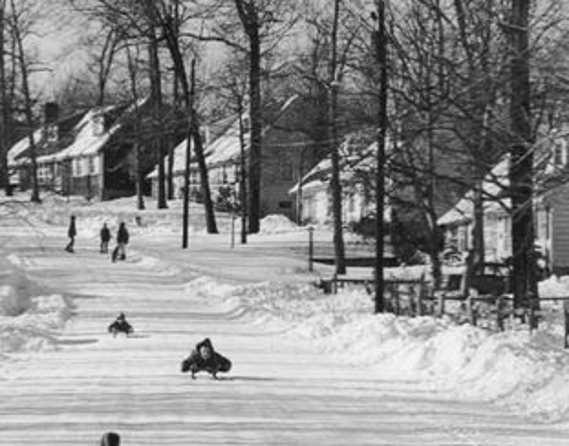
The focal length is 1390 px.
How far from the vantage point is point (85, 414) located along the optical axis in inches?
611

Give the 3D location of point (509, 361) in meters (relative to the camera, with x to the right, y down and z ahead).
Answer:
(3.20, 1.97, 20.01)

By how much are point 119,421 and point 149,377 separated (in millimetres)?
5627

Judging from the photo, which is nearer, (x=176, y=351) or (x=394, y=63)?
(x=176, y=351)

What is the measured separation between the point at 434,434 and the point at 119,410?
3.83 m

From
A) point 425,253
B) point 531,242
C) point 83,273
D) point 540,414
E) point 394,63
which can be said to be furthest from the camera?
point 425,253

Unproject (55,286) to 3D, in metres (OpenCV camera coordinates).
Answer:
(-8.87, 2.45, 53.57)

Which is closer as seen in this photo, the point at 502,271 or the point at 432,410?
the point at 432,410

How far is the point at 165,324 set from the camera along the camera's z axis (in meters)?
36.8

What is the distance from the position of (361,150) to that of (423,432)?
3443 centimetres

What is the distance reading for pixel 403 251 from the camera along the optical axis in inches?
2763

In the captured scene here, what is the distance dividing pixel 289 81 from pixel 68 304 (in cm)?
3651

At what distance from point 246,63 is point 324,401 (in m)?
58.4

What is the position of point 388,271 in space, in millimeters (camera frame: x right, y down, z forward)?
(4894, 2287, 65862)

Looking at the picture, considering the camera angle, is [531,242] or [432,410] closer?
[432,410]

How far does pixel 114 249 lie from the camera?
7049cm

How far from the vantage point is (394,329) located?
27.6 meters

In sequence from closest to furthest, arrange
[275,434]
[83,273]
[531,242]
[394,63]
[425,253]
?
[275,434]
[531,242]
[394,63]
[83,273]
[425,253]

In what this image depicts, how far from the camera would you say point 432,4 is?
45.1 metres

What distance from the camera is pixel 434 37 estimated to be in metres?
46.5

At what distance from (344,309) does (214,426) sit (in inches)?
1032

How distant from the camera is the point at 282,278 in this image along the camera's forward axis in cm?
5798

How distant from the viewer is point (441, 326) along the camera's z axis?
28474 mm
